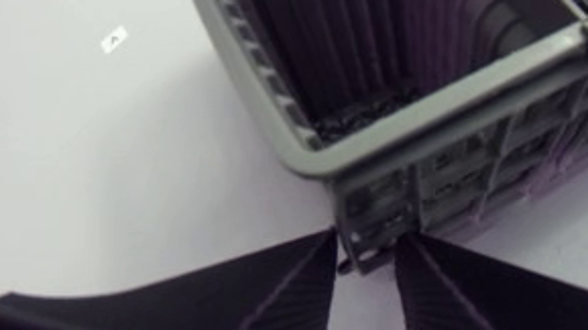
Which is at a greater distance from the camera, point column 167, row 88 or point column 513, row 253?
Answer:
point column 167, row 88
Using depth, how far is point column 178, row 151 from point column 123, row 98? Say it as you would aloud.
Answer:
five centimetres
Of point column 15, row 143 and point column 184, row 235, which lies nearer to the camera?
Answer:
point column 184, row 235
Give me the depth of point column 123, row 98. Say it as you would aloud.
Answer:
twenty-four centimetres
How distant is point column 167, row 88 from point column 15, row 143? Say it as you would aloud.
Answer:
twelve centimetres
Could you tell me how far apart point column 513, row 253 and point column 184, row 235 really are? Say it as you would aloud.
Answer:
fourteen centimetres
